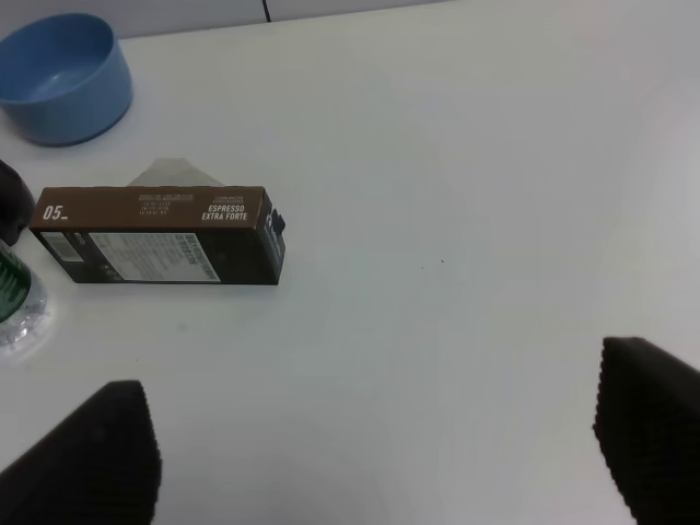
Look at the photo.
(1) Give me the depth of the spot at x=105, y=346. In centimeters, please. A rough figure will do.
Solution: approx. 44 centimeters
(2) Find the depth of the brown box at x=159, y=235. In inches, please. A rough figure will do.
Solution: approx. 16 inches
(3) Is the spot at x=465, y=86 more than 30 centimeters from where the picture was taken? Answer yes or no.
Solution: yes
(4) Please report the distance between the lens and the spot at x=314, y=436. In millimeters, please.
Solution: approx. 385 millimeters
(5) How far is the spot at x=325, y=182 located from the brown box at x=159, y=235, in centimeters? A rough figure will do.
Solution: approx. 15 centimeters
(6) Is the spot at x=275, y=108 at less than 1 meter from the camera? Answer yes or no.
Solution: yes
